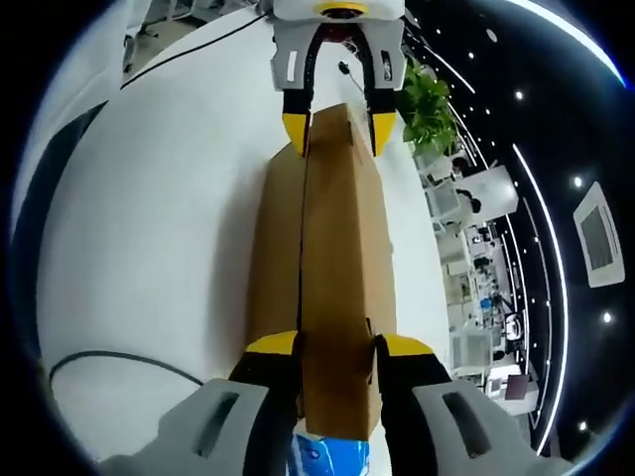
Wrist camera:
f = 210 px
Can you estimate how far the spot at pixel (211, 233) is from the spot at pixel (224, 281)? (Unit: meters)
0.05
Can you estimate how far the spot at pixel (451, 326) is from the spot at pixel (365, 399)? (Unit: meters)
2.73
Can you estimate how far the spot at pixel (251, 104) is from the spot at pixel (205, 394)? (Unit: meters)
0.37
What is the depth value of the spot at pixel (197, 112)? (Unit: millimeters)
195
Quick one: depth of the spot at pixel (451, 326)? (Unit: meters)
2.15
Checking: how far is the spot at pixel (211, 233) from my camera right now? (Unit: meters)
0.19
